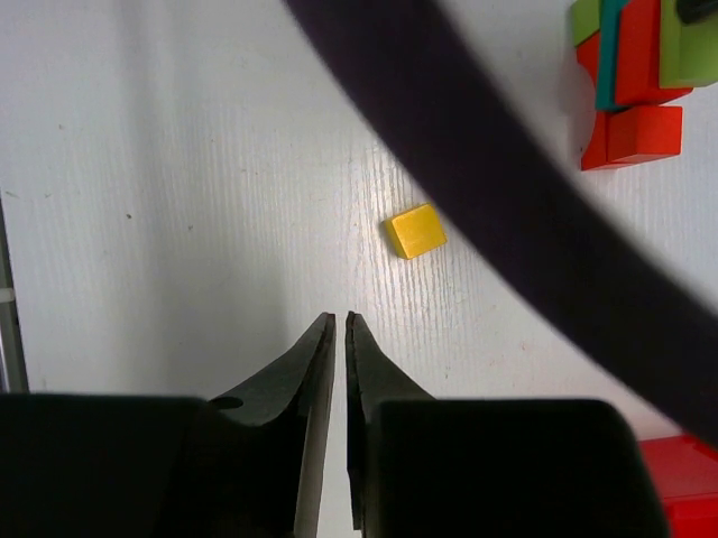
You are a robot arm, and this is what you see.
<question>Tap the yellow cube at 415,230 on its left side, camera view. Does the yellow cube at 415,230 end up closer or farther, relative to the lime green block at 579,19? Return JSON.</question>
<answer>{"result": "closer"}</answer>
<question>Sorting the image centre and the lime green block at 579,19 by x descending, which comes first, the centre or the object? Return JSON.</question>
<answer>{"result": "the object"}</answer>
